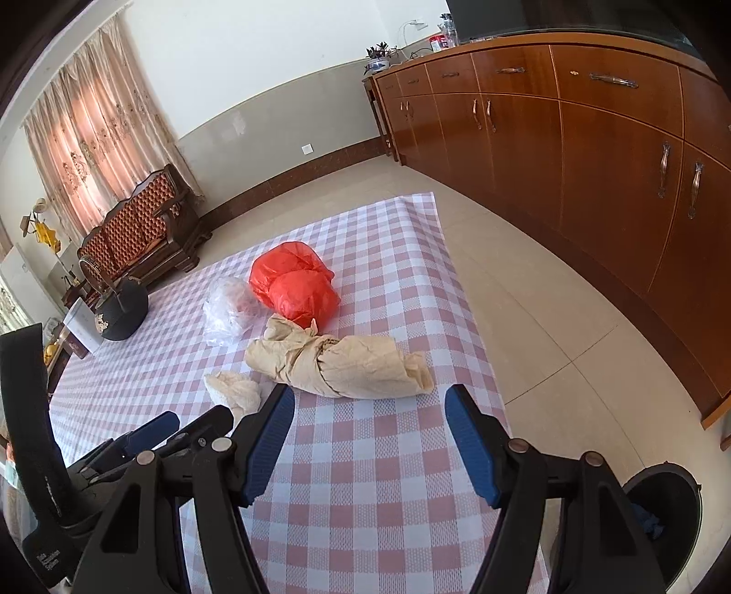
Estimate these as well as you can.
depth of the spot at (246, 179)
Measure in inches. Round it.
85
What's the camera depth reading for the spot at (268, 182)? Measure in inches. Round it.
88
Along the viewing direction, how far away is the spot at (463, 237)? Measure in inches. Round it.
42
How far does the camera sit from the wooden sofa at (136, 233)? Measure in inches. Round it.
74
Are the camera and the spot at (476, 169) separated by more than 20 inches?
Yes.
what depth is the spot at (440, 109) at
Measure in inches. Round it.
41
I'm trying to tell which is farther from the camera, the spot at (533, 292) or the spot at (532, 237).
spot at (532, 237)
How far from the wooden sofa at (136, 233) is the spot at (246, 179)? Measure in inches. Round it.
47
